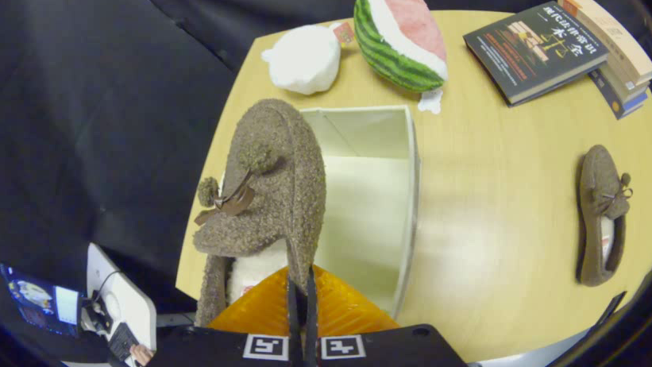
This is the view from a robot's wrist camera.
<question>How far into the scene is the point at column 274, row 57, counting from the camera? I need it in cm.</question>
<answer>42 centimeters</answer>
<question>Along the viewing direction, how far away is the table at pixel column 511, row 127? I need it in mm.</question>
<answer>328 millimeters</answer>
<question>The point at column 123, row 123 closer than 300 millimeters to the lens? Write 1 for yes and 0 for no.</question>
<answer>0</answer>
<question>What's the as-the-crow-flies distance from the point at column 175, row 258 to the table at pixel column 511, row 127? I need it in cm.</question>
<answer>133 centimeters</answer>
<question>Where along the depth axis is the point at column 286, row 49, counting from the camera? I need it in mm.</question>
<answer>400 millimeters</answer>
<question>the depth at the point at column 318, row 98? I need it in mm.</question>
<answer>484 millimeters</answer>
